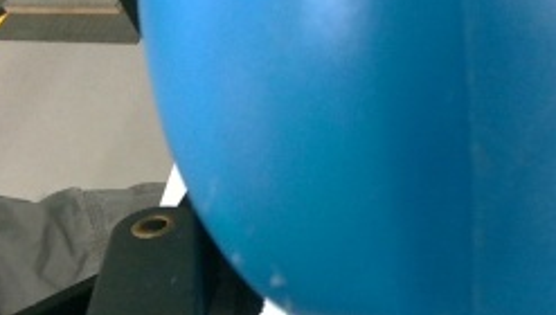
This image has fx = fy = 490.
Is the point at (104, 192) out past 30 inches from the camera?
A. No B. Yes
A. No

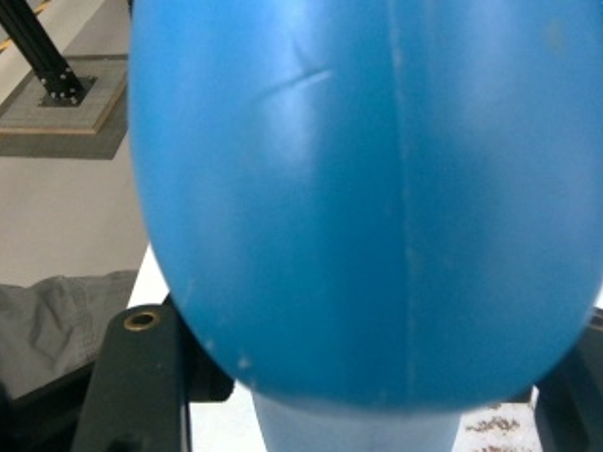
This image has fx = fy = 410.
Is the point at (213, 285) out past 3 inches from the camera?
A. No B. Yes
A. No

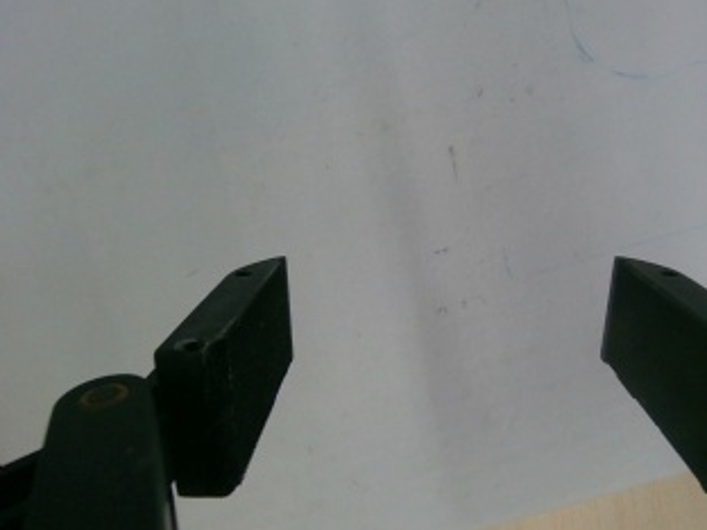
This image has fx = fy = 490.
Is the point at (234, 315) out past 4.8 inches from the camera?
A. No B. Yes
A. No

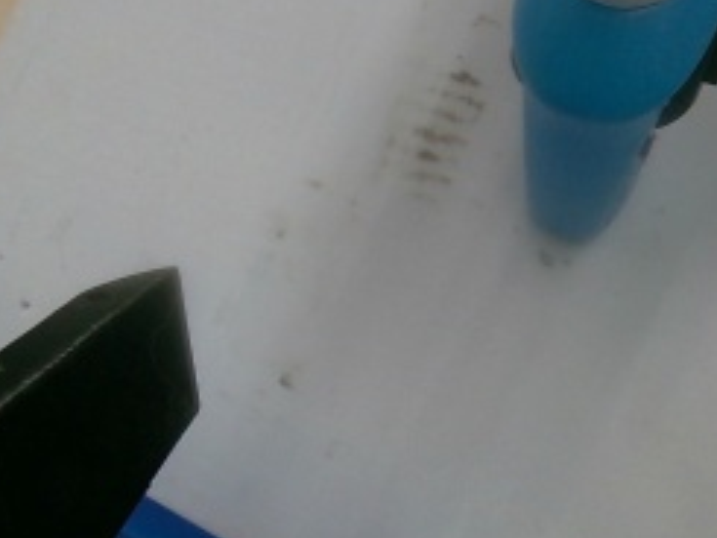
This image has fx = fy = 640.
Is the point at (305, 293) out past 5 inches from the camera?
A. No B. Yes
B. Yes

